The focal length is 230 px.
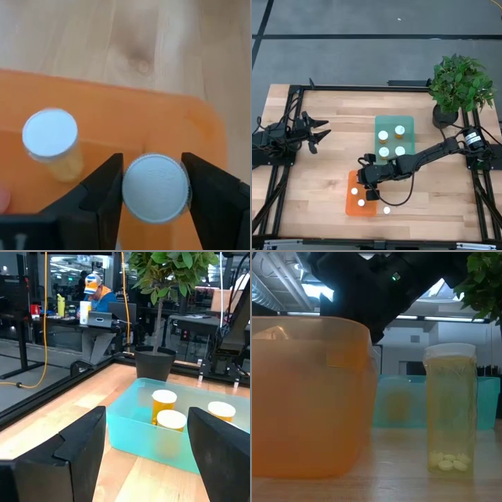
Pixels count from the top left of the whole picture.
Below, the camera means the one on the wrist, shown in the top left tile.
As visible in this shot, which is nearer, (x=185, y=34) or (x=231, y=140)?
(x=231, y=140)

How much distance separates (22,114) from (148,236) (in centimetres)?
12.0

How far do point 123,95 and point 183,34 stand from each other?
0.151m

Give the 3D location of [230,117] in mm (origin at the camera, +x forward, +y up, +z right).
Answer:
(197, 7, 93)

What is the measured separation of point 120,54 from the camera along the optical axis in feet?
0.733

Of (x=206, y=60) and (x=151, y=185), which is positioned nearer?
(x=151, y=185)

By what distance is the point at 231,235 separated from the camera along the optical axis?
6.4 cm

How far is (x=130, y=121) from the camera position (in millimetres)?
150

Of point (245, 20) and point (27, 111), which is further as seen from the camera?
point (245, 20)

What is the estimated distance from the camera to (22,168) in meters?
0.168

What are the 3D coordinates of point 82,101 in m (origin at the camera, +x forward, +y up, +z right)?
(0.138, 0.014, -0.025)

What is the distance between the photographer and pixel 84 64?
8.48 inches

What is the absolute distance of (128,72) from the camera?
0.214 meters

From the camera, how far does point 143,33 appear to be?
239mm

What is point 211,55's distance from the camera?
0.230 m

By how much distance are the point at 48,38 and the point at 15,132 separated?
0.337 feet

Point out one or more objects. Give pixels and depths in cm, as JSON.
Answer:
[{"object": "held bottle", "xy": [155, 189], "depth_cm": 8.8}]
